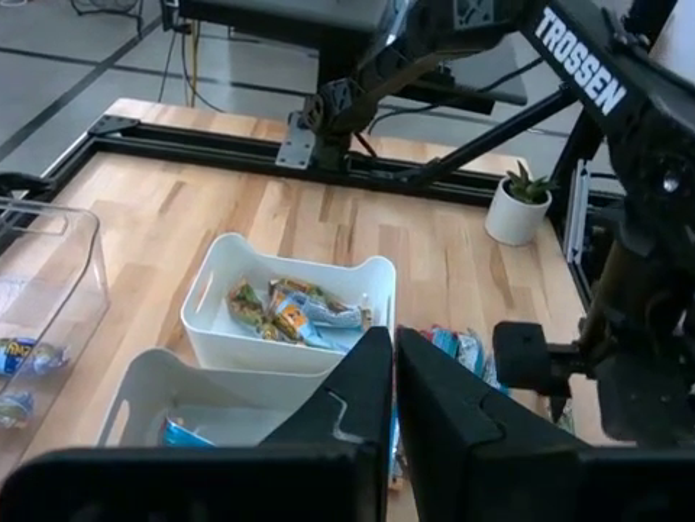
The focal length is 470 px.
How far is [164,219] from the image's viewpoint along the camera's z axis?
2.067ft

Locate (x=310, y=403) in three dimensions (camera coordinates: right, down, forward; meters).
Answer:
(-0.005, 0.021, 0.069)

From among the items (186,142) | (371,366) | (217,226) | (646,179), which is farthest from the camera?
(186,142)

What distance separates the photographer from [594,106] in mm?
311

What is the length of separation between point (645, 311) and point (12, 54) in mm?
3607

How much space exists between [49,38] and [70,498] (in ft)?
12.699

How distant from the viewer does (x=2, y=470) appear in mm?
378

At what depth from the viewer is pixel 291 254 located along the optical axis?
611mm

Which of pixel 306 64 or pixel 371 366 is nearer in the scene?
pixel 371 366

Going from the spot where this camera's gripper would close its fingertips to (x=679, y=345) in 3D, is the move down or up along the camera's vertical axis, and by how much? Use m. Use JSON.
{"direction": "down", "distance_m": 0.036}

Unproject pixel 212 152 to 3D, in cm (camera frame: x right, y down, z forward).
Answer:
(-21.1, -16.8, 73.4)

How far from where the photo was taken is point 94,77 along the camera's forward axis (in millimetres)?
2748

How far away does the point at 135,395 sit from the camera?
371mm

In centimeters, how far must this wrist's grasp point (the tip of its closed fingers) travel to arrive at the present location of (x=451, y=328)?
45.9

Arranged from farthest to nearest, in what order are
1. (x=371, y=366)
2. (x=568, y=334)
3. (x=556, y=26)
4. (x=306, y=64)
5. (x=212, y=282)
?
(x=306, y=64)
(x=568, y=334)
(x=212, y=282)
(x=556, y=26)
(x=371, y=366)

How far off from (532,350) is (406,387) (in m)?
0.329

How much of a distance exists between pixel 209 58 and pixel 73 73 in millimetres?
820

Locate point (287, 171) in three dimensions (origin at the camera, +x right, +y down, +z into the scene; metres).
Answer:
(-0.093, -0.138, 0.729)

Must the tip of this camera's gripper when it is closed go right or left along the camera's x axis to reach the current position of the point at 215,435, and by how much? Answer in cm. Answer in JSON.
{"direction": "left", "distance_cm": 12.7}

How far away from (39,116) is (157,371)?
2.590m

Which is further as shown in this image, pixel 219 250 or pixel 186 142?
pixel 186 142

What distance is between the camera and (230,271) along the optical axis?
1.701 ft

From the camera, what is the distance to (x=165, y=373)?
394mm

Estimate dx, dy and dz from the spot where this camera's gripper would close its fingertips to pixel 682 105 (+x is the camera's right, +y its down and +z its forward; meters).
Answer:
(0.187, -0.112, 0.164)

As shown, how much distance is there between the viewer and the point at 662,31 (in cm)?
56.8

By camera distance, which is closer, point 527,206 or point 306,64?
point 527,206

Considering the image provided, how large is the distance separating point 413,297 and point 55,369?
38.6cm
